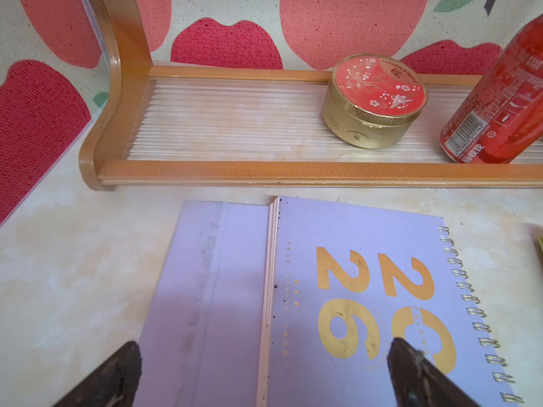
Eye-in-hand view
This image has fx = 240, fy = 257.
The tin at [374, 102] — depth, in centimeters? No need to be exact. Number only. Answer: 24
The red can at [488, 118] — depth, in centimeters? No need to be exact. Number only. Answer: 21
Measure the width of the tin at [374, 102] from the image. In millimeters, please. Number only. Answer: 89
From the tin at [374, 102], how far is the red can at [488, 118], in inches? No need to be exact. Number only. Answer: 4
